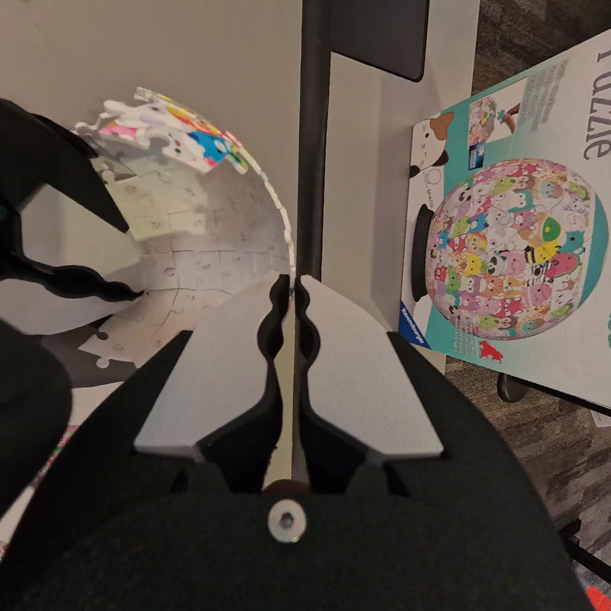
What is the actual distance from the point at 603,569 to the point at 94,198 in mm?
2813

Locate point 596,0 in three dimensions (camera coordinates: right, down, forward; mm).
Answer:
(1372, -1442, 1544)

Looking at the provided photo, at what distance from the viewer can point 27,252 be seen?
10.3 centimetres

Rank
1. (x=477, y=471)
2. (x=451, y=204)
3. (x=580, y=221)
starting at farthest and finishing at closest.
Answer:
(x=451, y=204) > (x=580, y=221) > (x=477, y=471)

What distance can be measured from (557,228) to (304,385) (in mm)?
194

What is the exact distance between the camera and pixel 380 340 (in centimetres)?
9.3

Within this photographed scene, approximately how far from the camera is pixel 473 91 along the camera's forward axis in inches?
48.51

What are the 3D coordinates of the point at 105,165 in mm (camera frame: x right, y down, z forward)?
(-98, -69, 149)

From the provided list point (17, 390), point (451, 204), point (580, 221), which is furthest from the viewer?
point (451, 204)

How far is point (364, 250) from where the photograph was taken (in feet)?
0.889

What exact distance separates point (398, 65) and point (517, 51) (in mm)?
1579

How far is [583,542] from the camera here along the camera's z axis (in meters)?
2.322

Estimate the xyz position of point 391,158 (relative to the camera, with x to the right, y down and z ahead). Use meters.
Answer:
(0.073, -0.126, 0.272)

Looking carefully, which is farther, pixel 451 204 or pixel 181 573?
pixel 451 204

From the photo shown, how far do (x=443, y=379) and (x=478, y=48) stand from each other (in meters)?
1.635

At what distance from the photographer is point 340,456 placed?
69 mm

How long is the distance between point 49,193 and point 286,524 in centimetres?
11.9

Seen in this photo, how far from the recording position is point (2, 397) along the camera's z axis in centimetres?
3.5

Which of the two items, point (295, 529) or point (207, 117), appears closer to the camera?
point (295, 529)

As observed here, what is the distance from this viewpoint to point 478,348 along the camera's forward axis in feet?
0.766

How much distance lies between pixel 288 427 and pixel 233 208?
0.591 feet

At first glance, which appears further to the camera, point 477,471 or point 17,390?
point 477,471

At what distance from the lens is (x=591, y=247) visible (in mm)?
175
